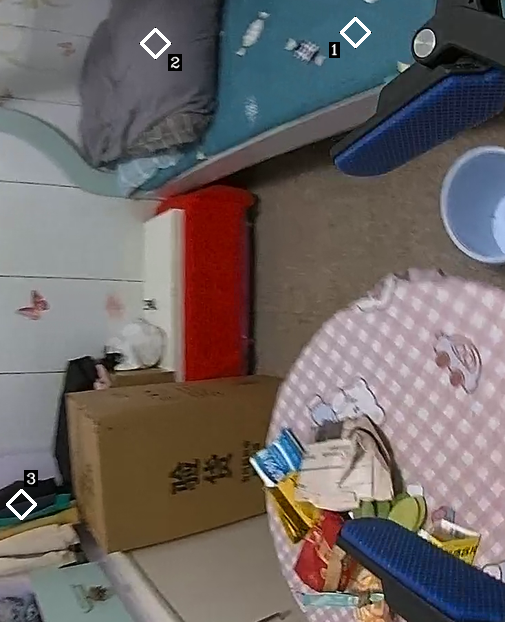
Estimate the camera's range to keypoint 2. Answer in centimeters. 117.7 centimetres
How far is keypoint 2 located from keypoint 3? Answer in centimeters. 161.8 centimetres
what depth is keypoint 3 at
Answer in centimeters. 118.0 centimetres
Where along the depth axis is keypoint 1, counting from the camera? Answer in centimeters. 82.1 centimetres
